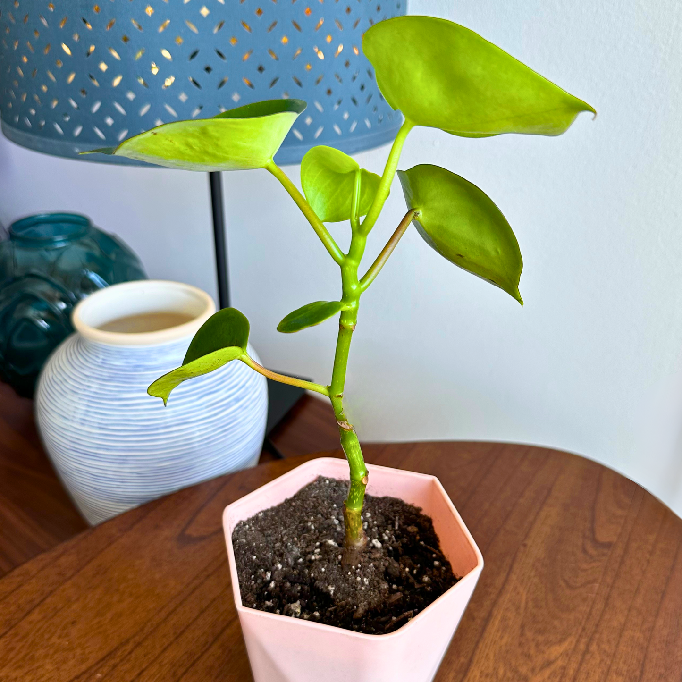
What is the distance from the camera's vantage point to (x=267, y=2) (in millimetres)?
400

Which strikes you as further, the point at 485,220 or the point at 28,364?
the point at 28,364

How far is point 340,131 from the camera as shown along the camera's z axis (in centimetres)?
47

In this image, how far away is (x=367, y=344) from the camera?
0.87 metres

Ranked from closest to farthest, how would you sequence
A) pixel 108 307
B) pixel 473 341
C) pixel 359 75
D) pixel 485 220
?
pixel 485 220 → pixel 359 75 → pixel 108 307 → pixel 473 341

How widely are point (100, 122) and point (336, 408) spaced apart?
29cm

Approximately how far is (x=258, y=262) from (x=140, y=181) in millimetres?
261

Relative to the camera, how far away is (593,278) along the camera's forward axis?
2.13 ft

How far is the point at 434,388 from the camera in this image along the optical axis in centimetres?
83

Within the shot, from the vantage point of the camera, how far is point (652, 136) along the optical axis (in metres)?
0.56

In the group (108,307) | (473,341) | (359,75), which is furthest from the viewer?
(473,341)

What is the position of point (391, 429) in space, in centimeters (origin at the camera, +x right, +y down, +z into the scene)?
(8, 14, 91)

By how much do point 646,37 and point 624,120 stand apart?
7 centimetres

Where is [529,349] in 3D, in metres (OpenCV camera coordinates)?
(0.24, 0.01, 0.73)

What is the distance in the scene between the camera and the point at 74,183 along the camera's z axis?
1.09 meters

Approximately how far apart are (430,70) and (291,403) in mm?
632

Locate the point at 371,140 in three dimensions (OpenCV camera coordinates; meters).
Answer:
(0.03, -0.17, 0.50)

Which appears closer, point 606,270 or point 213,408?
point 213,408

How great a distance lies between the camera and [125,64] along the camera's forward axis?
1.33ft

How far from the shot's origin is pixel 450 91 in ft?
0.68

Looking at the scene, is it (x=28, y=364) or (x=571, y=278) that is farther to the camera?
(x=28, y=364)

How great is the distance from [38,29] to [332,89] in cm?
22

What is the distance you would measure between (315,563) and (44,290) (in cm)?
59
